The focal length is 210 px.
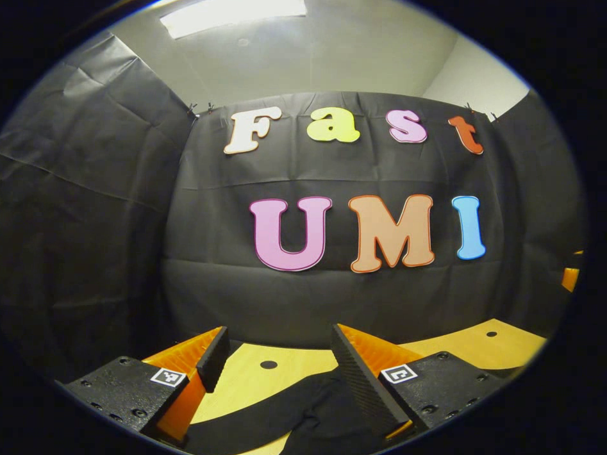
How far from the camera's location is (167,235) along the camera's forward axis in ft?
2.468

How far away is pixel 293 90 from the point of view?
1.091 metres

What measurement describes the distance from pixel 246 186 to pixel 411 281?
76.5cm

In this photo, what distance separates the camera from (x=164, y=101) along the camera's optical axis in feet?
2.161

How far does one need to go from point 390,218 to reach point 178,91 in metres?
1.510

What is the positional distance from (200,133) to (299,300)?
1.098 meters

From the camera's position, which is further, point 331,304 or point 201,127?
point 201,127

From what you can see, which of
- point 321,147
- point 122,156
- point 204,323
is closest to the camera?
point 122,156

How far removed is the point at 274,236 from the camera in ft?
2.381

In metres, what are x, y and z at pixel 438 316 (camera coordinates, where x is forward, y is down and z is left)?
(0.579, 0.378, -0.532)

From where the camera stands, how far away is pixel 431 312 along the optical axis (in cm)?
58.8

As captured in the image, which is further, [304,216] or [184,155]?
[184,155]

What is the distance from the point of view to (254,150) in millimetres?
845

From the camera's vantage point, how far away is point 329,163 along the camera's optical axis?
0.780 m

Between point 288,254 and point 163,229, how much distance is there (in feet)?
1.844

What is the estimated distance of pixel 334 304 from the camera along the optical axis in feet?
2.146

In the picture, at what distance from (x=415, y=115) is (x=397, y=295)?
97.7 centimetres

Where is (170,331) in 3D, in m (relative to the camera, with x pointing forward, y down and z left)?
(0.643, 0.530, 0.570)

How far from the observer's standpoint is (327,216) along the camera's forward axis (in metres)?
0.723

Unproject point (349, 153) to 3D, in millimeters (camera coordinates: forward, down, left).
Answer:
(782, -347, -199)

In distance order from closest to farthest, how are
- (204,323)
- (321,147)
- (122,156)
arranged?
(122,156), (204,323), (321,147)

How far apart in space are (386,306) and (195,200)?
36.18 inches

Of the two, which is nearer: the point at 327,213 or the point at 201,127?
the point at 327,213
